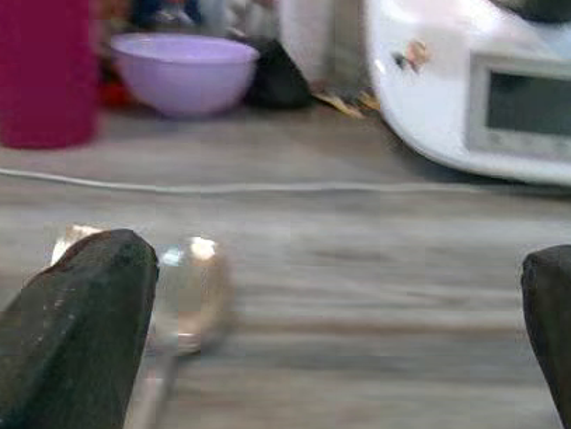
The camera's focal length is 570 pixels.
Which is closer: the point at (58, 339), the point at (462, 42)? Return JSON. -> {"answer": "point at (58, 339)"}
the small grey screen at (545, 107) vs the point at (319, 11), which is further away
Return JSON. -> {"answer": "point at (319, 11)"}
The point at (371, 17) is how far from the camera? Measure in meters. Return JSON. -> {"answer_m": 0.488}
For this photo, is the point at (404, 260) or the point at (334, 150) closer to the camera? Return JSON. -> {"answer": "point at (404, 260)"}
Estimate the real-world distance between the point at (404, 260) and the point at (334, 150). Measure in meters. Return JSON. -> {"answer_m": 0.201}
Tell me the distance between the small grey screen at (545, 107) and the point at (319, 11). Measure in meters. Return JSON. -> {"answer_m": 0.297}
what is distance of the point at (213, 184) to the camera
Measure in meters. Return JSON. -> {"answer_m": 0.418}
